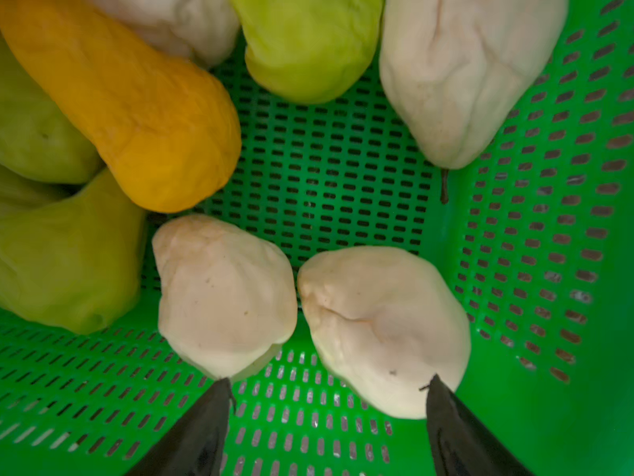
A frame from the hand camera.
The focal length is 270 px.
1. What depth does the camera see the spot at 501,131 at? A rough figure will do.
132 millimetres.
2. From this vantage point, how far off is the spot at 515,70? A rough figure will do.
100 millimetres.
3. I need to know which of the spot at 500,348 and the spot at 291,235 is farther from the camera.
The spot at 291,235.
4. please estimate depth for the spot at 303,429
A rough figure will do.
127 millimetres.
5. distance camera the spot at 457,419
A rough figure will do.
72 millimetres.
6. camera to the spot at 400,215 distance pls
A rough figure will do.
170 millimetres.
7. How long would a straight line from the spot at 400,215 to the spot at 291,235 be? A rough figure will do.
71 millimetres.
